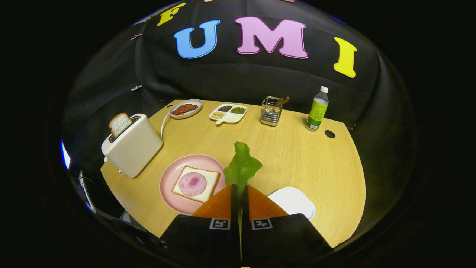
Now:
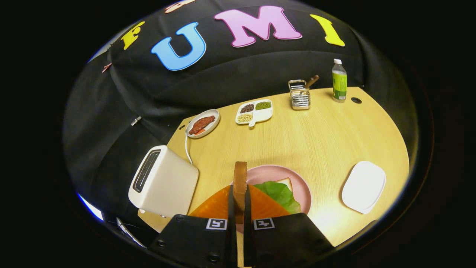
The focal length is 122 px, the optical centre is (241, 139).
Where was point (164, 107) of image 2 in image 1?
[163, 84]
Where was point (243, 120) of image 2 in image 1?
[215, 116]
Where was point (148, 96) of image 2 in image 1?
[154, 71]
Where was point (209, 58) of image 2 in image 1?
[213, 55]
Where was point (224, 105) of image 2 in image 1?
[209, 100]
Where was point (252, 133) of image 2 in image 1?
[216, 130]
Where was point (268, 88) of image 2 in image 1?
[252, 98]
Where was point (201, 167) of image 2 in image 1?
[166, 141]
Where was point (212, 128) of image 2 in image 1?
[190, 115]
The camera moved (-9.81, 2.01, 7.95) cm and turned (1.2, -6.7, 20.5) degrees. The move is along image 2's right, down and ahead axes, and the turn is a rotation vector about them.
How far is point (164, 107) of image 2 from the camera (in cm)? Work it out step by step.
Same point in image 1: (163, 84)
Lens distortion: too large to triangulate
Depth by eye ~ 73.5 cm
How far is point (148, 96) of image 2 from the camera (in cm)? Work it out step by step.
Same point in image 1: (154, 71)
Lens distortion: too large to triangulate
Depth by eye ~ 64.2 cm
